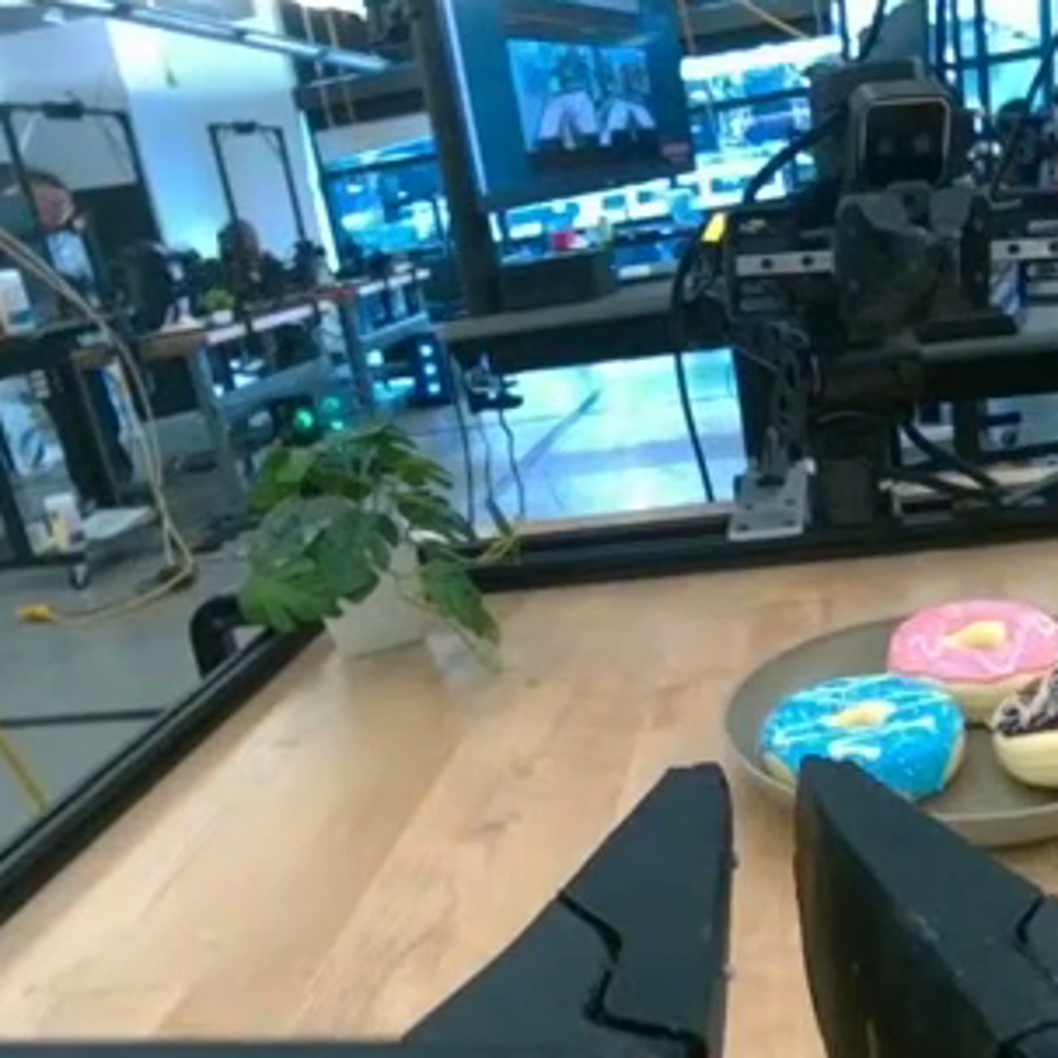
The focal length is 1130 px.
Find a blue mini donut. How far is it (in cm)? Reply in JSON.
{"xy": [871, 721], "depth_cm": 45.8}
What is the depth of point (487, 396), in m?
1.352
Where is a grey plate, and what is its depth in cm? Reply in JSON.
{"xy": [989, 804], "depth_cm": 43.5}
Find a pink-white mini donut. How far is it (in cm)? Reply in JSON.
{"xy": [979, 647], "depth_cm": 49.8}
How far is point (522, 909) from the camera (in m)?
0.424
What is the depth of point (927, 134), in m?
0.567
